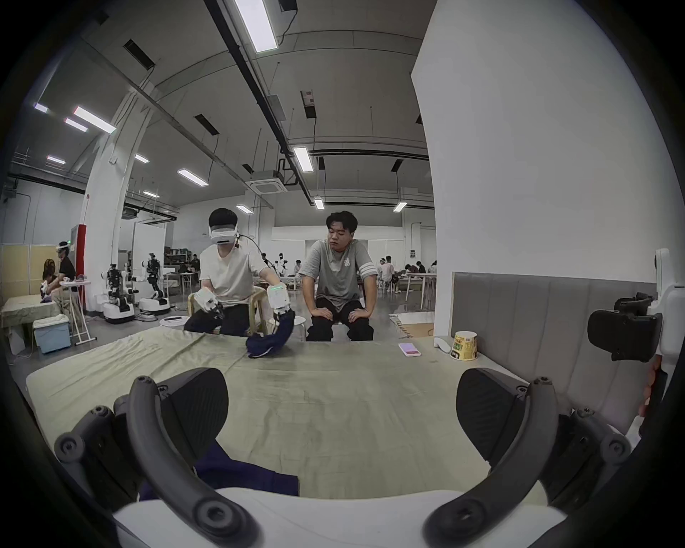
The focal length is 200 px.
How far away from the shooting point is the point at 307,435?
1.241 ft

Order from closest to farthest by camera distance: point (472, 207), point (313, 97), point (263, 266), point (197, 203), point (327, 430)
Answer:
point (327, 430), point (472, 207), point (263, 266), point (313, 97), point (197, 203)

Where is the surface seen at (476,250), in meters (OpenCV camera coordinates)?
(0.761, -0.139, 0.991)

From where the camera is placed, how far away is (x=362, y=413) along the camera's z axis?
0.469 metres

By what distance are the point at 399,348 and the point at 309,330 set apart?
57.4 cm

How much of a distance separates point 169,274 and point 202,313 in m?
4.214

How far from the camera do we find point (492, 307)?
72.2 centimetres

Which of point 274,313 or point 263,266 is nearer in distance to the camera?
point 274,313

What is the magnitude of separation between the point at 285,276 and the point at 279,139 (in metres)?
5.518

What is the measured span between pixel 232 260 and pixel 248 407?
1.064 metres

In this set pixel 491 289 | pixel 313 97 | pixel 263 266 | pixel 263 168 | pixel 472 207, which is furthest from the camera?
pixel 263 168

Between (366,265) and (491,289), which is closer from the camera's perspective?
(491,289)

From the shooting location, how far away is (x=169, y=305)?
9.754 ft

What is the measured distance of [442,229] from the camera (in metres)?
1.416

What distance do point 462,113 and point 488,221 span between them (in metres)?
0.761

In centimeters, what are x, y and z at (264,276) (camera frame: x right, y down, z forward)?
(-50.9, 1.3, 125.1)

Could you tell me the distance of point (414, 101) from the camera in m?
3.865

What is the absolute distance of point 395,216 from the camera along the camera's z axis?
27.598 ft

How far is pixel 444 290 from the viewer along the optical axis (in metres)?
1.399

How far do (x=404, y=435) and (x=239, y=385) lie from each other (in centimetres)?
52.8

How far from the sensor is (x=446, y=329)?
4.335 feet

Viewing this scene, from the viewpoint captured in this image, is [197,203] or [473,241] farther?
[197,203]

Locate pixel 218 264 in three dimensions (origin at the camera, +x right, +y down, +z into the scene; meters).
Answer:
(-0.866, -0.073, 1.240)
